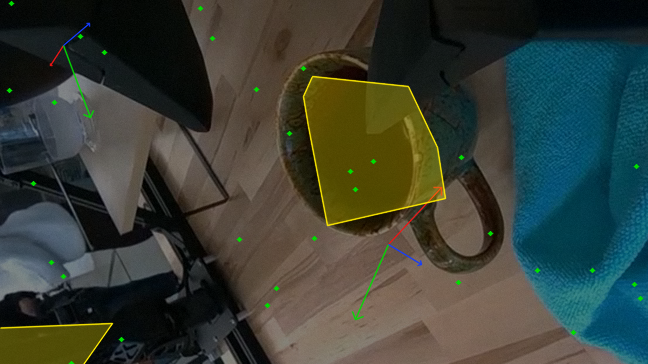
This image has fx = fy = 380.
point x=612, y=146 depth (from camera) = 20.1 cm.
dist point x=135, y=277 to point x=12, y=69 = 39.1 cm.
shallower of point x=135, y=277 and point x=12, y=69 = Point x=12, y=69.
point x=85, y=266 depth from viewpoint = 54.6 cm.
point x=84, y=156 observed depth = 45.5 cm.
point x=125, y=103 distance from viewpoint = 31.5 cm.
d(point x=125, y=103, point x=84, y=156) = 19.1 cm.
